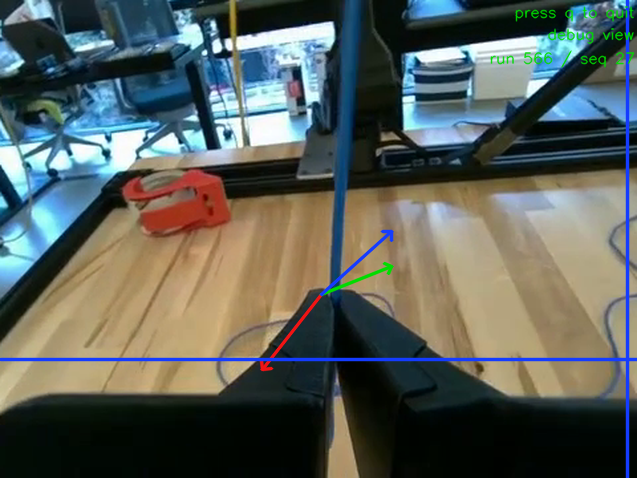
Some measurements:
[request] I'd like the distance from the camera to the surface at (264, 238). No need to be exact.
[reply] 50 centimeters
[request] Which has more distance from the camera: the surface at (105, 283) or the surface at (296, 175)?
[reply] the surface at (296, 175)
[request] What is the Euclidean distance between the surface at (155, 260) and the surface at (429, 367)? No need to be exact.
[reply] 47 centimeters
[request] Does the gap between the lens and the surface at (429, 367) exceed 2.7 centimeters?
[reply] yes
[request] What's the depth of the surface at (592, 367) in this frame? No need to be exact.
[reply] 32 centimeters
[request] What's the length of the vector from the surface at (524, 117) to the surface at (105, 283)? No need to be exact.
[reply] 52 centimeters
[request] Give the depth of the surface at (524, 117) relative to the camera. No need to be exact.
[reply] 52 centimeters
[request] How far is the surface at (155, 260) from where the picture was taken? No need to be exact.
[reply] 49 centimeters
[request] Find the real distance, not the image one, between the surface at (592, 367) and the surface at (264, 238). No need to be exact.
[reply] 33 centimeters
